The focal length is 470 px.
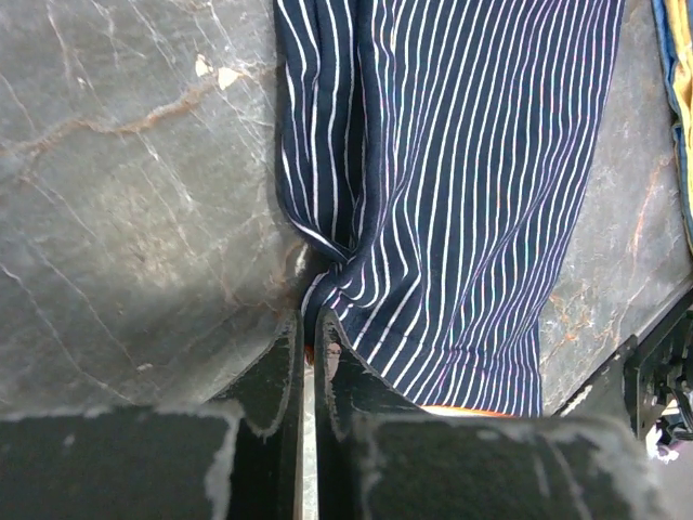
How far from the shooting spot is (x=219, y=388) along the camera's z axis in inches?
5.40

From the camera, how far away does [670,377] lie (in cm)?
37.5

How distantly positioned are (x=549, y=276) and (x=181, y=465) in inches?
9.64

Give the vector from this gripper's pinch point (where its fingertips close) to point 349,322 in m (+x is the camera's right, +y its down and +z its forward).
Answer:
(0.012, 0.002, 0.012)

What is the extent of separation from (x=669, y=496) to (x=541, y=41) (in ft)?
1.547

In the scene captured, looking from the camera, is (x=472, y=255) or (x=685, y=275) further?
(x=685, y=275)

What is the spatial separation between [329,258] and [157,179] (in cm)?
6.3

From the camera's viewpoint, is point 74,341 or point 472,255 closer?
point 74,341

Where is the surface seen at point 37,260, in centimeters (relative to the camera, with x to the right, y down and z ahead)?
(-7.1, 0.0, 10.3)

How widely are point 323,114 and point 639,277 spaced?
0.309m

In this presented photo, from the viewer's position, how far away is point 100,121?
0.109m

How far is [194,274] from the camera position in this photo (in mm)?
129

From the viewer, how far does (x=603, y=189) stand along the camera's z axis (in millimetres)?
299

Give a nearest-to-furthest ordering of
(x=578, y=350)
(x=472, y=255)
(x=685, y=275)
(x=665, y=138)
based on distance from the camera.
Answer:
(x=472, y=255), (x=578, y=350), (x=665, y=138), (x=685, y=275)

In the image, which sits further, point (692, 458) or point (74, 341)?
point (692, 458)

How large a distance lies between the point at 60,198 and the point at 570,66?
0.781 ft

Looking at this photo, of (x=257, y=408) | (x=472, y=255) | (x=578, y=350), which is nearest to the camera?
(x=257, y=408)

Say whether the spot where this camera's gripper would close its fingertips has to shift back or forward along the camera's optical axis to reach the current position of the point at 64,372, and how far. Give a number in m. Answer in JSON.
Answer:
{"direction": "back", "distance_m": 0.040}

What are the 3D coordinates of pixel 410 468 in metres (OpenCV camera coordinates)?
(0.004, 0.014, 0.031)

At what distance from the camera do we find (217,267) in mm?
133

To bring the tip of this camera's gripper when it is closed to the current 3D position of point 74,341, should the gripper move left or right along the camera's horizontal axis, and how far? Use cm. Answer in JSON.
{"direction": "left", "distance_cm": 5.5}

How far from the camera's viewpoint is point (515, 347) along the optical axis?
234 millimetres

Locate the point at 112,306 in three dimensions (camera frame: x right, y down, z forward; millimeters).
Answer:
(-60, 12, 115)

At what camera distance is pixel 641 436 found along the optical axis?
1.220ft

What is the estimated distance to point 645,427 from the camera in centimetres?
37.5

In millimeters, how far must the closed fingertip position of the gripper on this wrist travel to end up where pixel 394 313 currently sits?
36

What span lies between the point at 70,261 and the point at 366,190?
89 mm
